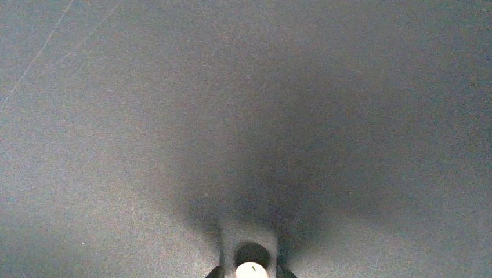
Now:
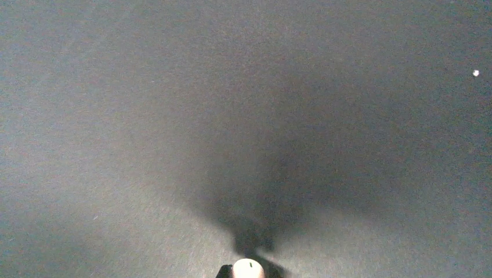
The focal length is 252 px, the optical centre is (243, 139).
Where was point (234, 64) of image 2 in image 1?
[239, 75]
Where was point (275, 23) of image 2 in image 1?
[287, 29]
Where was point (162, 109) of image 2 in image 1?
[157, 124]
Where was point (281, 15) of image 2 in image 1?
[293, 21]
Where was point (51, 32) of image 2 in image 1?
[22, 31]
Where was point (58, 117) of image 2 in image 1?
[35, 131]
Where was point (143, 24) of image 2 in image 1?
[132, 26]
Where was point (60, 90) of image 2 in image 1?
[36, 100]
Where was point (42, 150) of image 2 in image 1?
[18, 169]
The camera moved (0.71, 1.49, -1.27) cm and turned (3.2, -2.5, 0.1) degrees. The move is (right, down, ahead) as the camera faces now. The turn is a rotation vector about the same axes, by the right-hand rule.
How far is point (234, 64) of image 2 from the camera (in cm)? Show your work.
In image 1: (239, 75)
Lens distortion: small
Corrected for the turn = (239, 75) rotated by (-3.2, 2.5, -0.1) degrees = (250, 90)
Parallax in y = 90 - 64 = 26 px
Pixels from centre = 90 - 139 = -49 px
Depth = (focal length × move down - pixels from centre × move ahead) / parallax = (252 × 1.49 - (-49) × (-1.27)) / 26 = (375.48 - 62.23) / 26 = 313.25 / 26 = 12.0 cm
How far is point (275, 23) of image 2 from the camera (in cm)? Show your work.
In image 1: (287, 29)
Lens distortion: small
Corrected for the turn = (287, 29) rotated by (-3.2, 2.5, -0.1) degrees = (297, 44)
Parallax in x = 297 - 275 = 22 px
Pixels from centre = 297 - 243 = 54 px
Depth = (focal length × move right - pixels from centre × move ahead) / parallax = (252 × 0.71 - 54 × (-1.27)) / 22 = (178.92 - (-68.58)) / 22 = 247.5 / 22 = 11.2 cm
